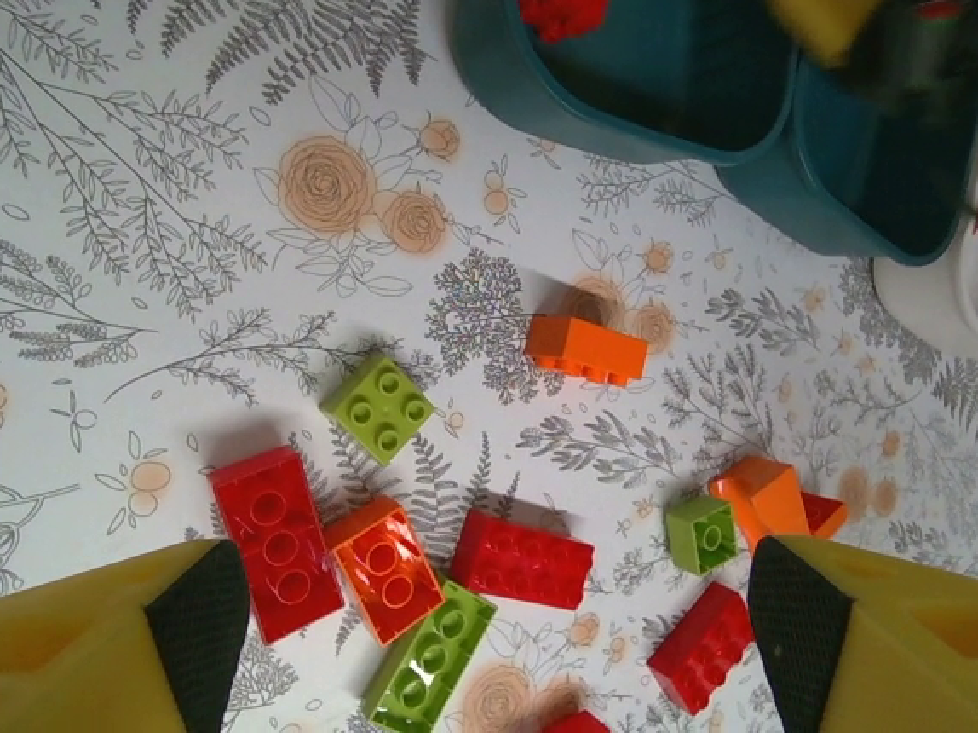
Ignore everything else; how wide is the loose brick (m)? Leave out the unit.
0.033

Could you estimate how far the loose brick is from the camera (m)? Leave out the unit.
0.298

What is the true 3D distance from the table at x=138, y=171 to the loose brick at x=522, y=559 (m)? Leave out the unit.
0.222

